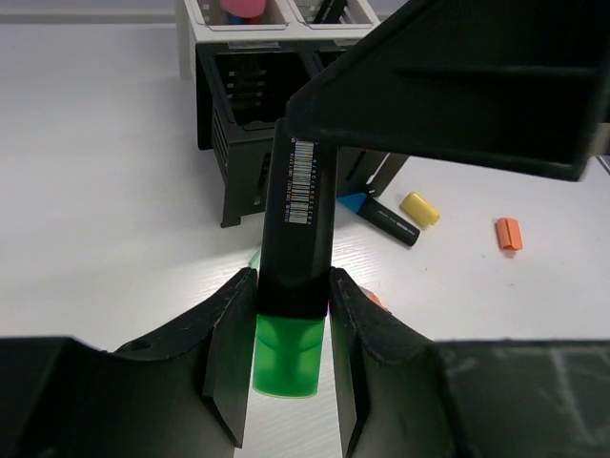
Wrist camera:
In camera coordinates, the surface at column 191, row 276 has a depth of 0.341 m.
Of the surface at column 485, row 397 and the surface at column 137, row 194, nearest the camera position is the surface at column 485, row 397.
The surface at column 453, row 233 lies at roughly 0.438 m from the camera.
